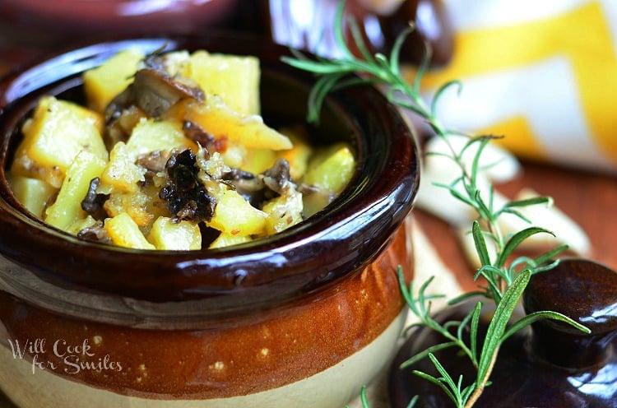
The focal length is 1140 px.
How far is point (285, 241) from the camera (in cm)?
24.9
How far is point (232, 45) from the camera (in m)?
0.327
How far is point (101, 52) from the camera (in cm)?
32.1
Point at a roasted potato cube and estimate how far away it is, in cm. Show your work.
Position in the image: (234, 125)
Endpoints: (183, 105), (290, 147)
Size in the image = √((290 − 183)² + (147 − 105)²) = 115 px
Physical size ≈ 2.9 cm
Distance from the camera = focal length × physical size ÷ size in the image = 1140 × 2.9 ÷ 115 = 28.7 cm
